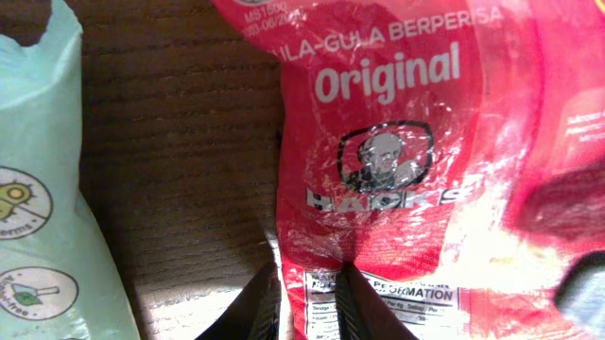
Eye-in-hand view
[request] Fingertips to the glossy red plastic snack packet, what's the distance (millimeters)? A rough figure will do.
[reply] 66
